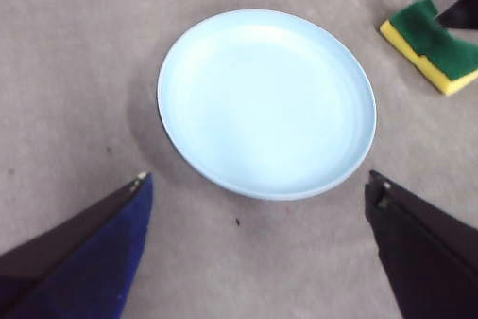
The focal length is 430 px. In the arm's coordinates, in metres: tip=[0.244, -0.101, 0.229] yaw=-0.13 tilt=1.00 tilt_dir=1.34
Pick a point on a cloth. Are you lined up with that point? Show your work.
Cloth: pixel (435, 46)
Spot straight below the gripper: (214, 317)
Offset right in the image: about 0.216 m
Offset up in the image: about 0.254 m
Image right, in the arm's axes = (cos(yaw), sin(yaw)) = (cos(-0.13), sin(-0.13)) = (0.992, -0.130)
Image up, in the arm's axes = (-sin(yaw), cos(yaw)) = (0.130, 0.992)
Move = offset right * image right + offset up * image up = 0.216 * (0.992, -0.130) + 0.254 * (0.130, 0.992) = (0.247, 0.224) m
New position = tip + move = (0.244, -0.101) + (0.247, 0.224) = (0.491, 0.123) m
Length of the move = sqrt(0.247^2 + 0.224^2) = 0.333 m
Lined up (within 0.02 m)? 0.333 >= 0.02, so no
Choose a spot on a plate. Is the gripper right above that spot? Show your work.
Plate: pixel (266, 102)
Spot straight below the gripper: (214, 317)
Offset right in the image: about 0.039 m
Offset up in the image: about 0.183 m
Image right, in the arm's axes = (cos(yaw), sin(yaw)) = (cos(-0.13), sin(-0.13)) = (0.992, -0.130)
Image up, in the arm's axes = (-sin(yaw), cos(yaw)) = (0.130, 0.992)
Move = offset right * image right + offset up * image up = 0.039 * (0.992, -0.130) + 0.183 * (0.130, 0.992) = (0.062, 0.176) m
New position = tip + move = (0.244, -0.101) + (0.062, 0.176) = (0.306, 0.075) m
Length of the move = sqrt(0.062^2 + 0.176^2) = 0.187 m
Lined up (within 0.02 m)? 0.187 >= 0.02, so no
